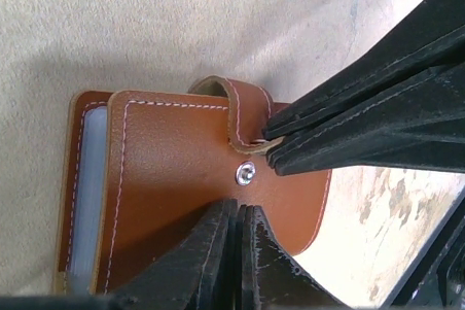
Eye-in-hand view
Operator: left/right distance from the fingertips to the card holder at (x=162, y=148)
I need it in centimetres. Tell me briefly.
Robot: Something like 2 centimetres left.
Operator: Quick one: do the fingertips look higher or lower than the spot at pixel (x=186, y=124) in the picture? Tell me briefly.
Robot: In the picture, the fingertips appear lower than the spot at pixel (x=186, y=124).
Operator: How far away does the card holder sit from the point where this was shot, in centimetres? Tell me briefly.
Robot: Approximately 13 centimetres.
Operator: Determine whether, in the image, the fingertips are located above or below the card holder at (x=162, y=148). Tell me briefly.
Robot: The fingertips appear below the card holder at (x=162, y=148) in the image.
